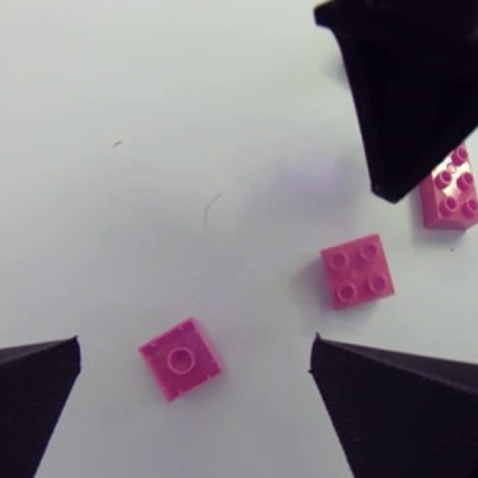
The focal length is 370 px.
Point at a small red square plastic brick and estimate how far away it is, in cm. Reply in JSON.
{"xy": [179, 354], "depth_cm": 17.7}
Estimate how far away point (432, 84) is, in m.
0.080
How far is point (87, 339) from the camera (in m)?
0.206
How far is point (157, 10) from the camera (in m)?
0.261
